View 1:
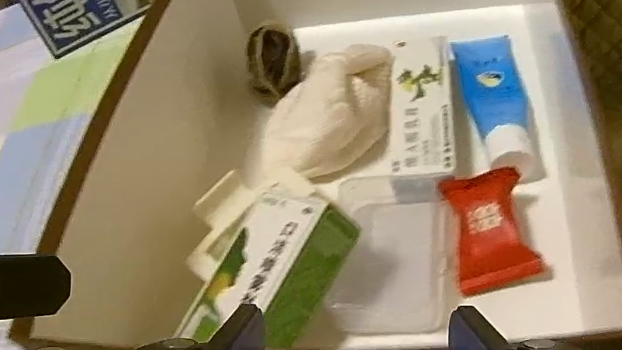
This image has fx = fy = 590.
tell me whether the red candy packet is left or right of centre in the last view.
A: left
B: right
B
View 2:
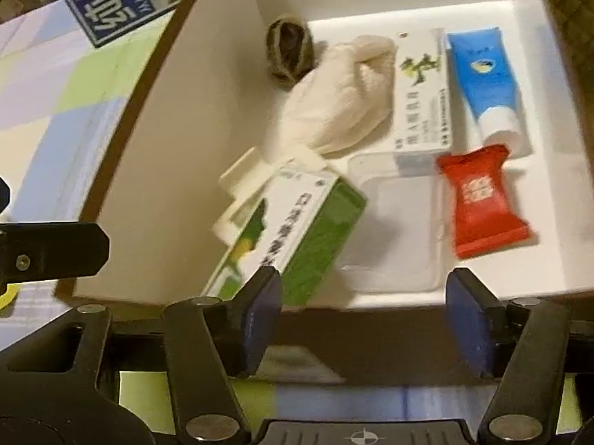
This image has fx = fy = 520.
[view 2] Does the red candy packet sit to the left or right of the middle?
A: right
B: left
A
